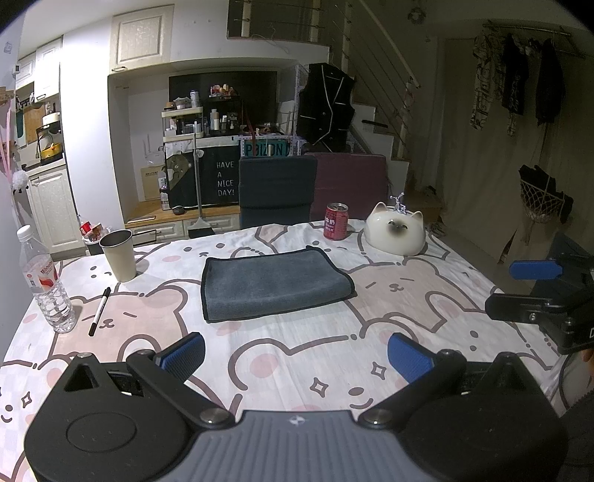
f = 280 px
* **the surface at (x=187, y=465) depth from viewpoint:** 42 mm.
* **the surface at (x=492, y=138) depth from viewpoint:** 1924 mm.
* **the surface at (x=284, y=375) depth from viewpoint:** 396 mm.
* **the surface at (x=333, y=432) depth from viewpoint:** 55 mm.
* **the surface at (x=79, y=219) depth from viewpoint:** 1748 mm.
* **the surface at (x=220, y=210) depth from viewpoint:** 2148 mm.
